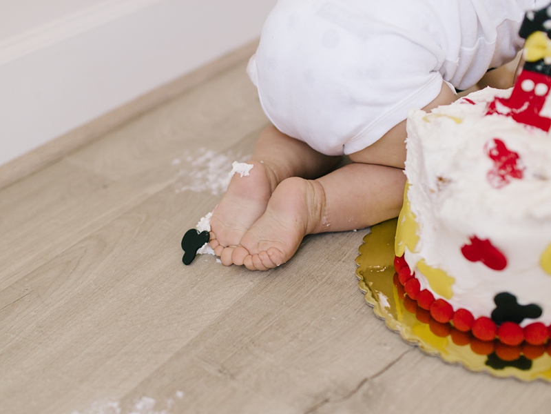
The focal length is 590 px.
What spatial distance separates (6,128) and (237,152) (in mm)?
420

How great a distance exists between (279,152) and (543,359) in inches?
18.6

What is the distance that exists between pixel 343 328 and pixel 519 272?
21 cm

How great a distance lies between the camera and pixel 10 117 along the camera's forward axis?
1.08m

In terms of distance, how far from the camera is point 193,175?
1.05 metres

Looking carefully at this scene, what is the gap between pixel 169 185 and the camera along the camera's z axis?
1.03 m

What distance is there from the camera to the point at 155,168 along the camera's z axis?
42.9 inches

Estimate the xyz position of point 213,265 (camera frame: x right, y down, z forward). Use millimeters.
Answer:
(-86, 81, 826)

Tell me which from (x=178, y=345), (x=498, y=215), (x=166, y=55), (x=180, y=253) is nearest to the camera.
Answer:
(x=498, y=215)

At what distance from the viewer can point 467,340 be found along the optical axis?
66 centimetres

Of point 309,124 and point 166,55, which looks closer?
point 309,124

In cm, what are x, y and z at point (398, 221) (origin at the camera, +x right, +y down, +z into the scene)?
(16, 2, 76)

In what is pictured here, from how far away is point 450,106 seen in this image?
69 cm

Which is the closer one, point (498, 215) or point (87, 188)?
point (498, 215)

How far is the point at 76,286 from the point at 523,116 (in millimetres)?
616

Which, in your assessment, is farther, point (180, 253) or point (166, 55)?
point (166, 55)

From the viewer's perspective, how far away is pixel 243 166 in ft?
2.83

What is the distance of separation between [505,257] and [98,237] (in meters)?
0.61

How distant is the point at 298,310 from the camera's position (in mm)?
731

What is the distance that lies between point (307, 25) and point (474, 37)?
23 cm

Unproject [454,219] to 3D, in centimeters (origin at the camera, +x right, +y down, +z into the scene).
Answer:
(18, 1, 60)

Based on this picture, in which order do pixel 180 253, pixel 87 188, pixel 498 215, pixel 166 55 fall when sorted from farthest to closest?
pixel 166 55 > pixel 87 188 > pixel 180 253 > pixel 498 215

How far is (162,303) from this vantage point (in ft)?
2.53
